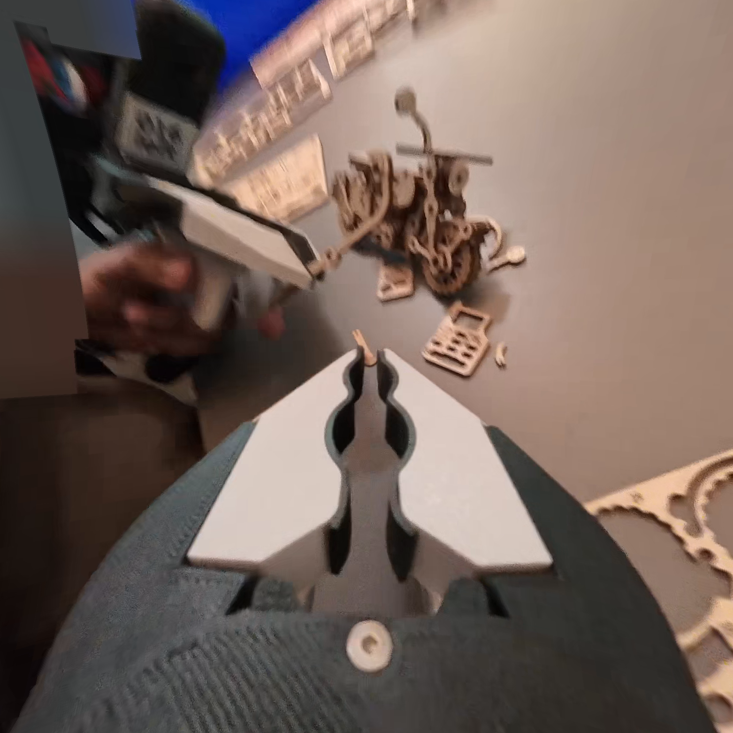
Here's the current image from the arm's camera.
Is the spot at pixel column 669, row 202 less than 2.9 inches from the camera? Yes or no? No.
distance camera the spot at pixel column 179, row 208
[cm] Somewhere near 17.2 centimetres.
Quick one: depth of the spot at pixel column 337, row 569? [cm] Looks like 7.5 centimetres.
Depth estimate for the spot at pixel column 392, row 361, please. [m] About 0.122 metres from the camera.
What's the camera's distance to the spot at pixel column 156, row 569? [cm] Estimated at 6.1 centimetres.
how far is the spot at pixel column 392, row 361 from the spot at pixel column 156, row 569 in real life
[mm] Straight line: 82 millimetres.
